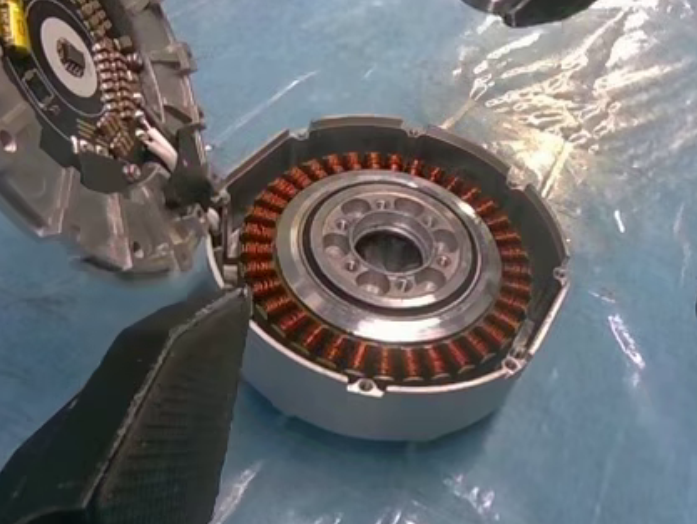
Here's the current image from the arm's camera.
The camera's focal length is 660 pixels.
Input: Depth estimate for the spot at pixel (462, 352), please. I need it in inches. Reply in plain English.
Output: The spot at pixel (462, 352) appears at a camera distance of 6 inches.
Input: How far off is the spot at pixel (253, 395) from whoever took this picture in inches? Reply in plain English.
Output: The distance from the camera to the spot at pixel (253, 395) is 6 inches.
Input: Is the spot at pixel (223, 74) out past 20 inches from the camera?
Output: No.
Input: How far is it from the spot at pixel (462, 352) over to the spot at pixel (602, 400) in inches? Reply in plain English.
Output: The distance separating the spot at pixel (462, 352) and the spot at pixel (602, 400) is roughly 2 inches.
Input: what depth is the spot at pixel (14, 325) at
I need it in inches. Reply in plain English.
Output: The distance between the lens and the spot at pixel (14, 325) is 6 inches.
